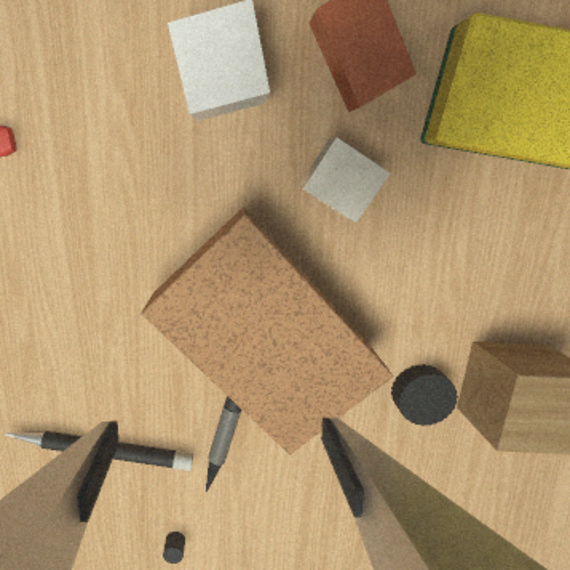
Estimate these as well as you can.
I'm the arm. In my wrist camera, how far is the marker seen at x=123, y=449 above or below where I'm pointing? Down 11.5 cm
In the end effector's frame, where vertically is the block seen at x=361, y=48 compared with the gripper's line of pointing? Up 14.5 cm
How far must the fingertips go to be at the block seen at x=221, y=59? 18.3 cm
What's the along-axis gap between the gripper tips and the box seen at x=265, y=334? 12.7 cm
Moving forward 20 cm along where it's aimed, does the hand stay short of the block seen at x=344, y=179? No
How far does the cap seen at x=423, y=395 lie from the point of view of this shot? 30.7 cm
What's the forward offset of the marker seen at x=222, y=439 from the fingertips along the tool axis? 16.6 cm
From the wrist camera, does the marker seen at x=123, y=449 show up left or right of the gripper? Left
